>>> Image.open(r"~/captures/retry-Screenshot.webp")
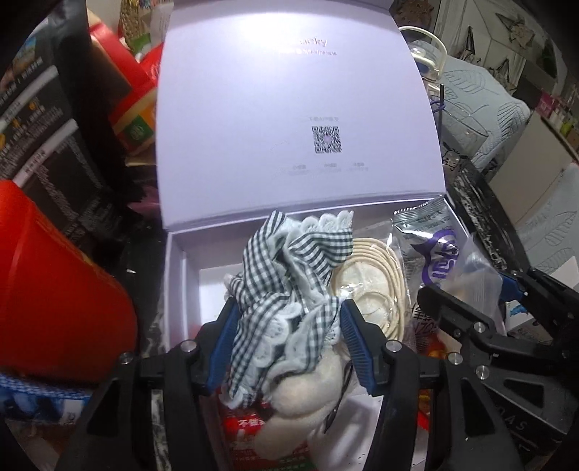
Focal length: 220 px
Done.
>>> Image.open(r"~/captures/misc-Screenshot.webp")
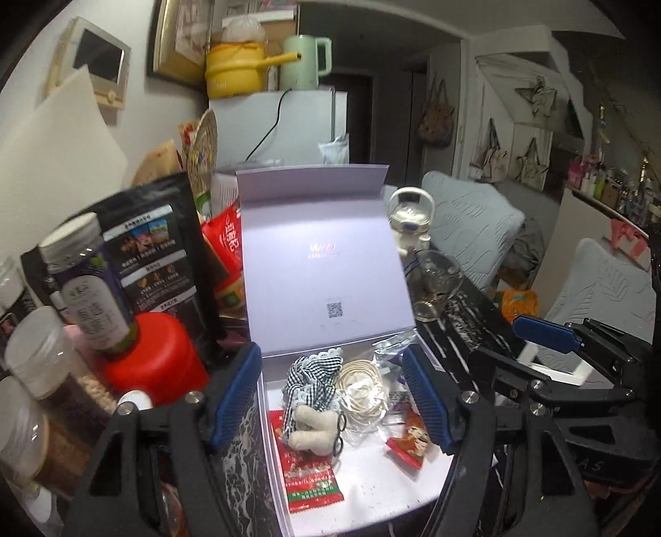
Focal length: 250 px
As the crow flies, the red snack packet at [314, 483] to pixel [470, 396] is 227mm.
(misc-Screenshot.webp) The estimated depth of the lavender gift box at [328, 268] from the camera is 343mm.
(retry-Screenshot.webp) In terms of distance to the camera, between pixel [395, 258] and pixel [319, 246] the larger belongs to pixel [395, 258].
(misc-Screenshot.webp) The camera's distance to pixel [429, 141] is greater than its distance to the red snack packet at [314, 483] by 1676mm.
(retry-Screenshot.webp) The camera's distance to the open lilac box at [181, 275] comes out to 134mm.
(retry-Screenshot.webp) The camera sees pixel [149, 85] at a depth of 103mm.
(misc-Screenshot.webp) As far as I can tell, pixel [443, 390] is 79mm from the camera.
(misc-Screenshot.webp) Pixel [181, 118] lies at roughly 619mm from the camera.
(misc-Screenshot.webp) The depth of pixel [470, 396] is 72mm.
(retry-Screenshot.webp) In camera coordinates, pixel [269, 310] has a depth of 91mm.
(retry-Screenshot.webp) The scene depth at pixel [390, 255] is 146mm.
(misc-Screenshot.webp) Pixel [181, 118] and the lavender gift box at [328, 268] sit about 776mm from each other.
